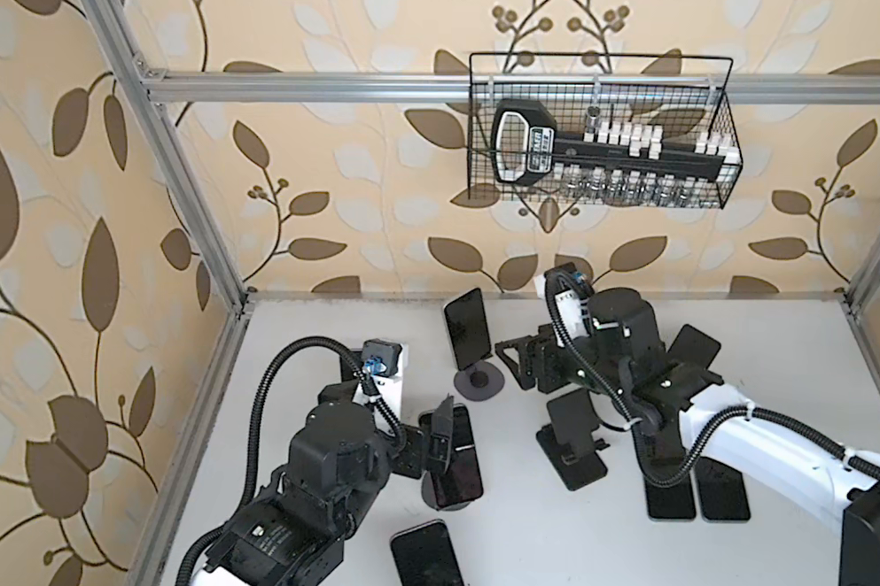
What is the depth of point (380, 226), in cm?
114.8
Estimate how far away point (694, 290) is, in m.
1.251
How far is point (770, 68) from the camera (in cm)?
92.7
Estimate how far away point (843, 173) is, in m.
1.059
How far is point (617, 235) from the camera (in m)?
1.155
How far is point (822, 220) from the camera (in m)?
1.135
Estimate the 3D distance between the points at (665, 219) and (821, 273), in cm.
33.3
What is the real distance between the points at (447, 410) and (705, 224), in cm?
67.6
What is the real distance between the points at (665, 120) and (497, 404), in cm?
51.2
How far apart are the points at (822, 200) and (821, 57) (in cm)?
25.8
